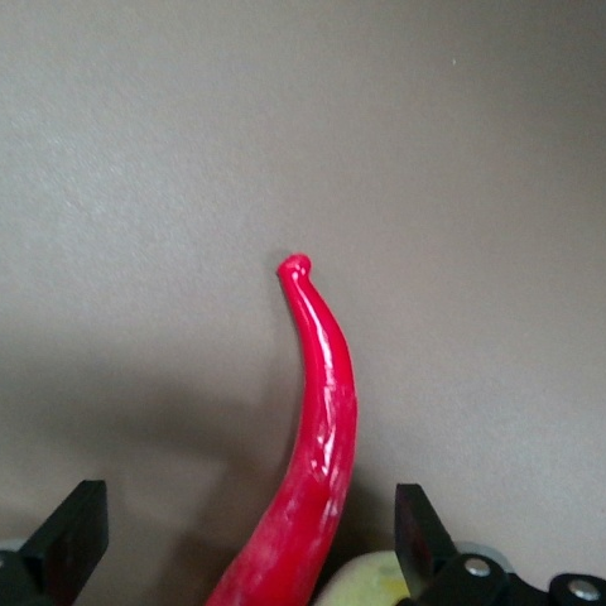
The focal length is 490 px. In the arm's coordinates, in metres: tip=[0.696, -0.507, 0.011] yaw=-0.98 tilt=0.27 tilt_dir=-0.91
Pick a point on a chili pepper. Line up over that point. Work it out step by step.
Chili pepper: pixel (274, 571)
Where the gripper would land: (242, 473)
Offset right in the image: about 0.004 m
Offset up in the image: about -0.022 m
Image right, in the arm's axes = (cos(yaw), sin(yaw)) = (cos(-0.98), sin(-0.98)) = (0.557, -0.830)
Image up, in the arm's axes = (-sin(yaw), cos(yaw)) = (0.830, 0.557)
Move = offset right * image right + offset up * image up = 0.004 * (0.557, -0.830) + (-0.022) * (0.830, 0.557) = (-0.016, -0.016) m
Target = tip + move = (0.696, -0.507) + (-0.016, -0.016) = (0.680, -0.523) m
Length of the move = sqrt((-0.016)^2 + (-0.016)^2) = 0.023 m
Lined up before moving (within 0.02 m)? 0.023 >= 0.02, so no
